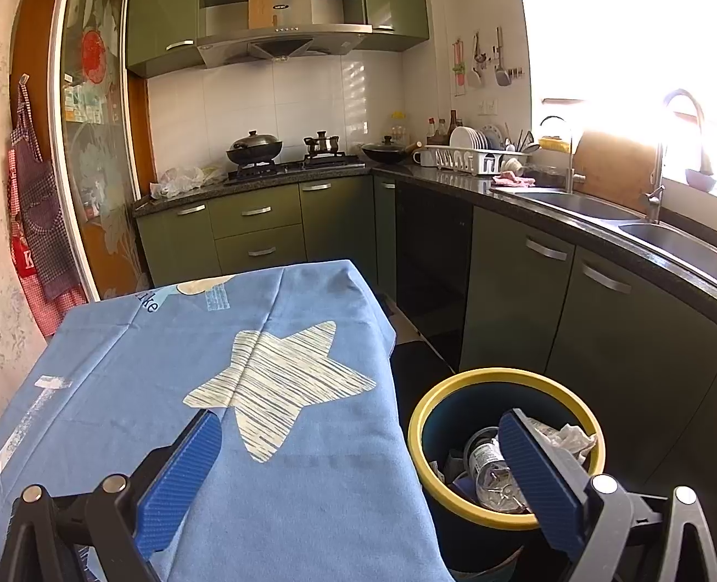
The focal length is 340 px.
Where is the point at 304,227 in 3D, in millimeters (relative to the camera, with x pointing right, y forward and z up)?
(-279, 1742, 336)

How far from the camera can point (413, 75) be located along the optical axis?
1.910 m

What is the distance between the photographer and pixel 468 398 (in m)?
0.419

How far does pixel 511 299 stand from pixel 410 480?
758mm

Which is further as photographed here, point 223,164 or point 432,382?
point 223,164

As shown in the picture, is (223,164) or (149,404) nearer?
(149,404)

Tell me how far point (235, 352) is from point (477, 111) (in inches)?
68.77

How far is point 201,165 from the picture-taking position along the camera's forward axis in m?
1.886

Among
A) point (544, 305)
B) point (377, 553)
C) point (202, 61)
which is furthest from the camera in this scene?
point (202, 61)

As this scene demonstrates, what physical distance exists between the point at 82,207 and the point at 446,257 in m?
1.408

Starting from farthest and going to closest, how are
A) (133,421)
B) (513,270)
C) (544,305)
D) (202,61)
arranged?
(202,61), (513,270), (544,305), (133,421)

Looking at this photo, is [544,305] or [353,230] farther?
[353,230]

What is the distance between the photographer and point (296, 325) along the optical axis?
1.533 ft

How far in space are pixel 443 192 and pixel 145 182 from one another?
5.457ft

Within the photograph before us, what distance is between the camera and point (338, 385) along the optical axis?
352 millimetres

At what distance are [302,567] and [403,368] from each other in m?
1.263

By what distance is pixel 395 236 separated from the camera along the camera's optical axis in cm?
161.6

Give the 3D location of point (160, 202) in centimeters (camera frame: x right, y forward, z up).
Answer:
(-100.2, 147.3, 47.1)

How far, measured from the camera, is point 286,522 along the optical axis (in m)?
0.207

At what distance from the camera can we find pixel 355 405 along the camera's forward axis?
322 mm

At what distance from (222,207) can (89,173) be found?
28.10 inches

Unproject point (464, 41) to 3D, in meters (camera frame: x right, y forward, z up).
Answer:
(0.589, 1.452, 1.426)

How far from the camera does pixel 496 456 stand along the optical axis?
0.301 metres
